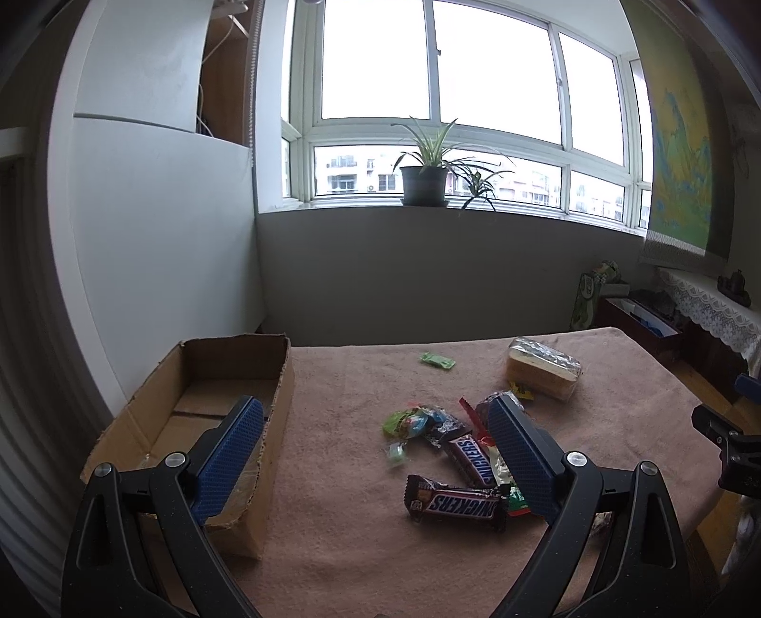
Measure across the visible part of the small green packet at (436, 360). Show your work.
True size ≈ 5.2 cm
Edges: (420, 355), (453, 366)
Size in the image = sqrt((453 - 420)^2 + (366 - 355)^2) = 35 px
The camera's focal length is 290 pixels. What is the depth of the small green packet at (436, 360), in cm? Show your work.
Distance = focal length * true size / size in the image = 290 * 5.2 / 35 = 43.1 cm
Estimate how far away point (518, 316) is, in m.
0.946
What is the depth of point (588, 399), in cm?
30.9
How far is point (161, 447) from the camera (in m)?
0.238
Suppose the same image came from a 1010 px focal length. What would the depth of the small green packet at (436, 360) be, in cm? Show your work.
Distance = focal length * true size / size in the image = 1010 * 5.2 / 35 = 150.1 cm
